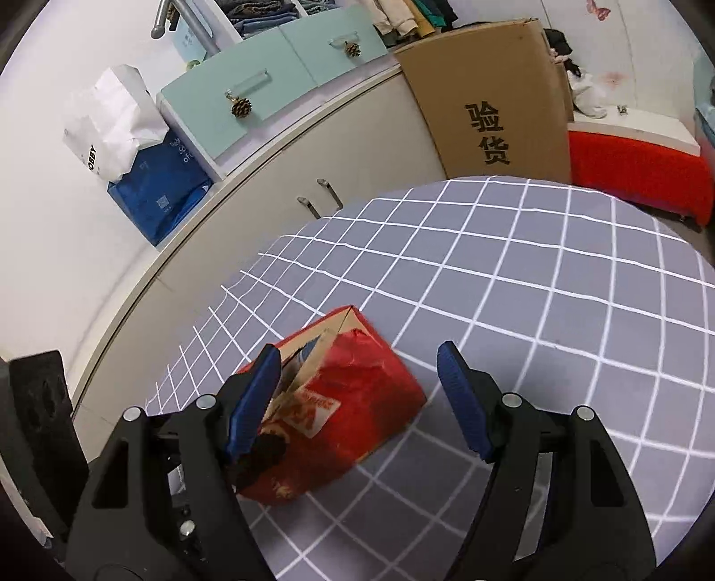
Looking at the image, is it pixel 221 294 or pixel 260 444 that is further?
pixel 221 294

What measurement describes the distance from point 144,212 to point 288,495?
26.03 inches

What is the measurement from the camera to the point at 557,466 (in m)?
0.051

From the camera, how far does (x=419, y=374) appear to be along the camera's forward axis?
13.8 centimetres

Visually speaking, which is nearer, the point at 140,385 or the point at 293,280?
the point at 293,280

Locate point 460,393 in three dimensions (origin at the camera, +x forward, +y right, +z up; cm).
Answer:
(8.5, 3.5, -4.1)

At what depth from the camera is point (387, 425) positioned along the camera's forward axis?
0.381 feet

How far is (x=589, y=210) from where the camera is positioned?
140 mm

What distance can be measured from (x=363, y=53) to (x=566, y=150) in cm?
74.3

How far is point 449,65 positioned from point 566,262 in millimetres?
744

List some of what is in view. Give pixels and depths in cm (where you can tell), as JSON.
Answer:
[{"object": "white bag", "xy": [112, 121]}, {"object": "red bench", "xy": [635, 161]}, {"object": "blue bag", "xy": [161, 188], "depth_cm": 50.1}]

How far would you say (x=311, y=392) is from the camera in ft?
0.362

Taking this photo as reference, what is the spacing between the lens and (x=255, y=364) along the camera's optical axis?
0.310 ft

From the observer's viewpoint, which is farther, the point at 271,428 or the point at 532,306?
the point at 532,306

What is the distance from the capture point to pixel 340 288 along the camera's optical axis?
0.702ft

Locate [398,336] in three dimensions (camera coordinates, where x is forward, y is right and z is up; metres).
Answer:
(0.161, 0.023, -0.036)

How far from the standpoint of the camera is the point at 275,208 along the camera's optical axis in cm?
57.6

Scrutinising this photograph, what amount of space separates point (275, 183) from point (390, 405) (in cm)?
55.1
